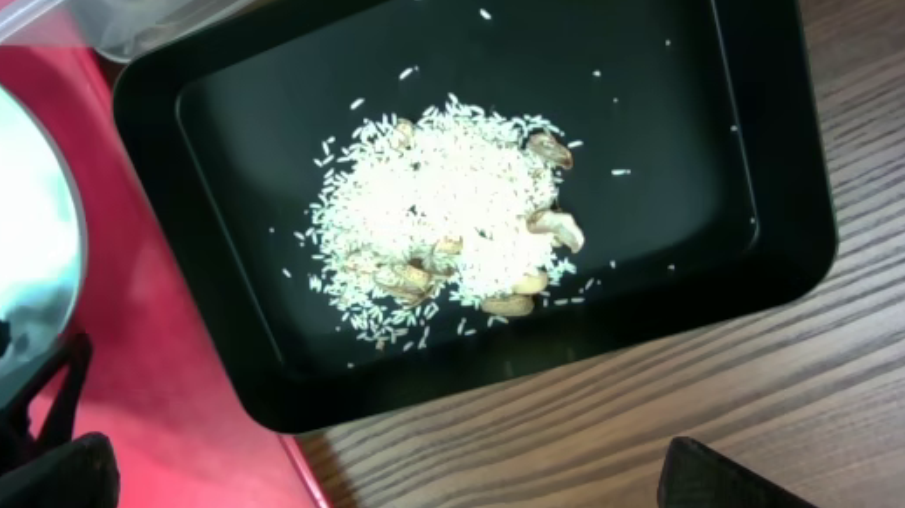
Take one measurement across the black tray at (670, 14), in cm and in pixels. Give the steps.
True size ≈ 27.2 cm
Opposite edges: (169, 237), (806, 71)
Size in the image = √((806 - 169)² + (237 - 71)²) = 658 px
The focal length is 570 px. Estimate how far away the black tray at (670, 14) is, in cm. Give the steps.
Distance from the camera = focal length × true size / size in the image = 570 × 27.2 / 658 = 23.6 cm
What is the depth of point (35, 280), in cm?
30.7
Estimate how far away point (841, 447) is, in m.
0.290
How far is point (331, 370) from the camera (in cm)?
30.7
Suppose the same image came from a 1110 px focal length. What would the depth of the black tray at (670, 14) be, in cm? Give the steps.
Distance from the camera = focal length × true size / size in the image = 1110 × 27.2 / 658 = 45.9 cm
